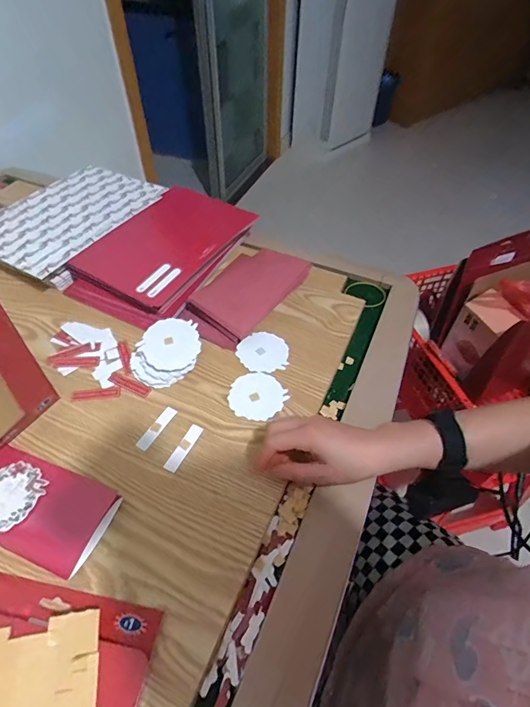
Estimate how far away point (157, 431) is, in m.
0.469
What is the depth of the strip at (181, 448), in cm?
45.6
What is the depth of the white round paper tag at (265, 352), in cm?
54.4
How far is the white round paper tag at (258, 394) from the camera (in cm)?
50.1
